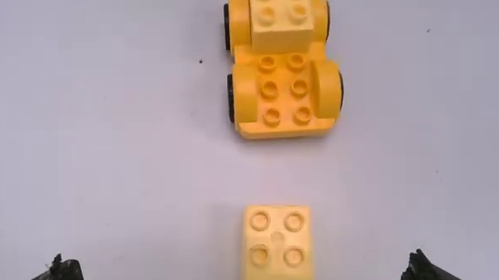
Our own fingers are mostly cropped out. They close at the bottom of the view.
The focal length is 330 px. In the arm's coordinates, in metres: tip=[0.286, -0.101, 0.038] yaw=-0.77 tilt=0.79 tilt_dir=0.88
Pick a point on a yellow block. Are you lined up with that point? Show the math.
Yellow block: at (278, 277)
Going straight down, the gripper lands at: (250, 275)
Error right in the picture: about 0.013 m
Error up in the picture: about -0.001 m
Picture right, in the arm's axes = (cos(yaw), sin(yaw)) = (cos(-0.77), sin(-0.77)) = (0.718, -0.696)
Picture up, in the arm's axes = (-sin(yaw), cos(yaw)) = (0.696, 0.718)
Move = error right * picture right + error up * picture up = 0.013 * (0.718, -0.696) + (-0.001) * (0.696, 0.718) = (0.009, -0.010) m
New position = tip + move = (0.286, -0.101) + (0.009, -0.010) = (0.295, -0.111) m
Length of the move = sqrt(0.009^2 + (-0.010)^2) = 0.013 m
Lined up (within 0.02 m)? 0.013 < 0.02, so yes
